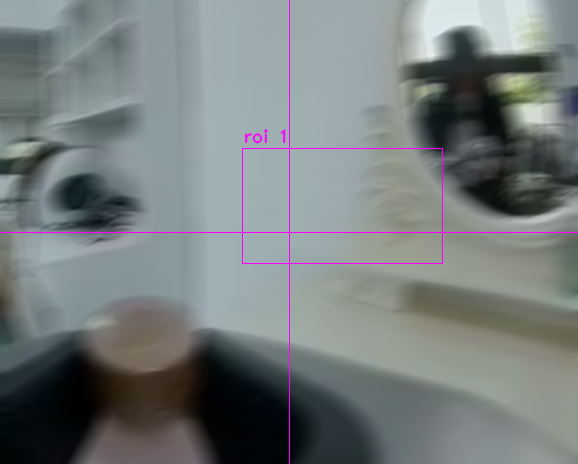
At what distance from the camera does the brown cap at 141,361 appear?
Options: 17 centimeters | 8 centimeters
8 centimeters
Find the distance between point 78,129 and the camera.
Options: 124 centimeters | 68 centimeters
124 centimeters
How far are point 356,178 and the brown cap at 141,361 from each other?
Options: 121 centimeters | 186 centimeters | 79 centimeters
79 centimeters
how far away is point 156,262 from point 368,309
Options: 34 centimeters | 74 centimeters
74 centimeters
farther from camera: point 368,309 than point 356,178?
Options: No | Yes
No
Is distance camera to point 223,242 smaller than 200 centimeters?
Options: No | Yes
Yes
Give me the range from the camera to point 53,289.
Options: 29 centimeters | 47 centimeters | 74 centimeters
74 centimeters
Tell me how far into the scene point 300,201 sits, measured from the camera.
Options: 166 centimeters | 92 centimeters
92 centimeters
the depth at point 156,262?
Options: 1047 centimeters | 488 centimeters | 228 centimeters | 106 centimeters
106 centimeters
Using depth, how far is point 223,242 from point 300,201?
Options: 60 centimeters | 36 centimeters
36 centimeters
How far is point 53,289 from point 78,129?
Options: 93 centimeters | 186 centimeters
93 centimeters
